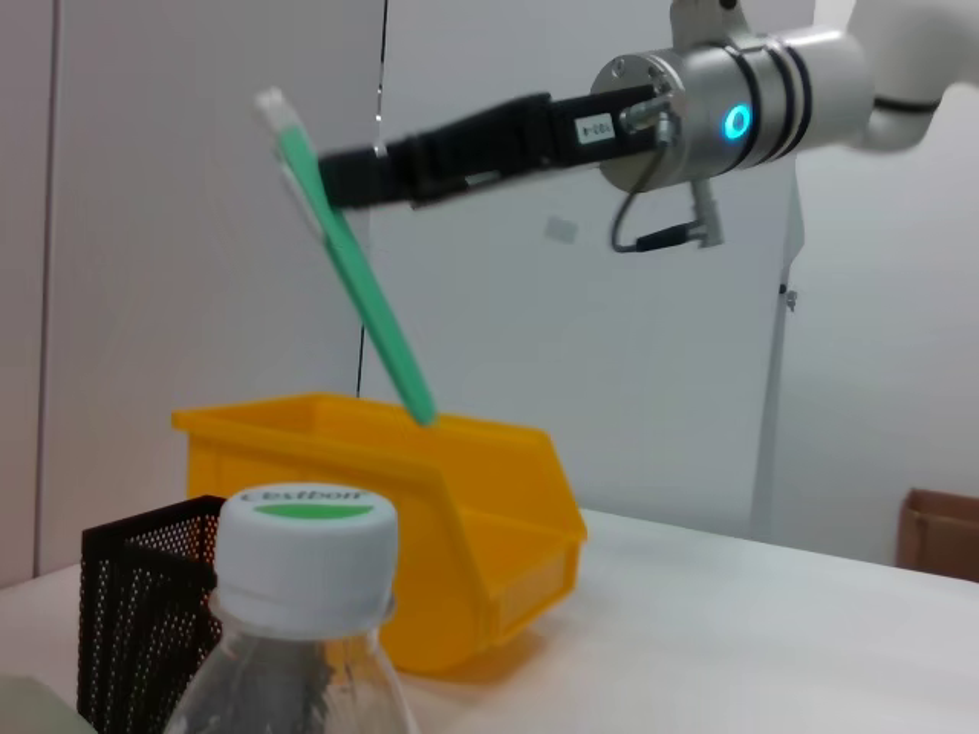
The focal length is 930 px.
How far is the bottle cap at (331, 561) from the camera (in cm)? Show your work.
Real size ≈ 3.1 cm
Edge pixels: (216, 561), (395, 561)
Size in the image = 395 − 216 = 179 px
Depth = focal length × real size / size in the image = 930 × 3.1 / 179 = 16.1 cm
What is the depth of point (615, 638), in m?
0.578
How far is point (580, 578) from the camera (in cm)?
68.3
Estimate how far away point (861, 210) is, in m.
2.192
